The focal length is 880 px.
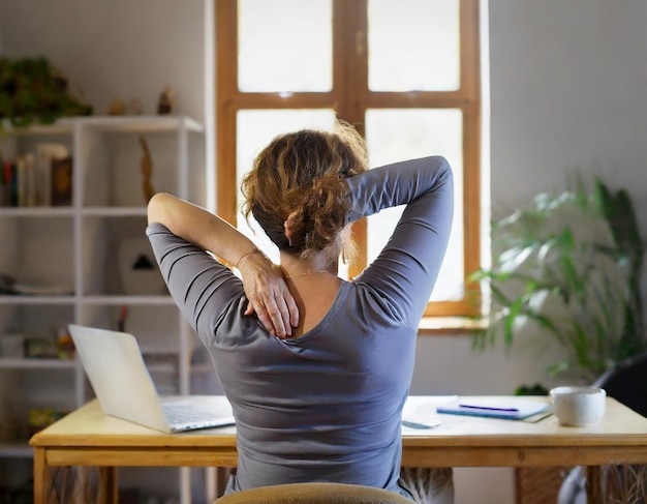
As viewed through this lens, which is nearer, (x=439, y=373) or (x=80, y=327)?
(x=80, y=327)

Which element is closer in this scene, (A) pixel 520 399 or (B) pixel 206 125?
(A) pixel 520 399

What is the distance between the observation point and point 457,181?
4.21 metres

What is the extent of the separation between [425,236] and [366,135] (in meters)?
2.61

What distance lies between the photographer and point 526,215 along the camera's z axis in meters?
3.87

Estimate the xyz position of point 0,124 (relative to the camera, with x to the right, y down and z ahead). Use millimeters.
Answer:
(-1366, -538, 3732)

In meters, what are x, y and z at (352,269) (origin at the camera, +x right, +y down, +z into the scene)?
(0.08, 0.05, 2.49)

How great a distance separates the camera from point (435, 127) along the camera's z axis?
421cm

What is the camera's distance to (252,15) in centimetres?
423

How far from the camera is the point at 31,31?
13.4 feet

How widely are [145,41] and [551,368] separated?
7.70 ft

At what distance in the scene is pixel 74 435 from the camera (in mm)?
2035

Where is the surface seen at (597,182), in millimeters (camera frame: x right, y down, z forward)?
(1181, -298, 3799)

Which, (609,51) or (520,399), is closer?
(520,399)

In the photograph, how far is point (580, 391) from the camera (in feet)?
6.74

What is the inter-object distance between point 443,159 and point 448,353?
91.3 inches

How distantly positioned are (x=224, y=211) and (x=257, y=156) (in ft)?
8.37

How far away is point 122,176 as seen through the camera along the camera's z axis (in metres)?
4.07

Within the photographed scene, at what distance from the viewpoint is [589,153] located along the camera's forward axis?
3998 millimetres

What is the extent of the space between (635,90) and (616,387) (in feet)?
5.07

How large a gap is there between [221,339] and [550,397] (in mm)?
1138
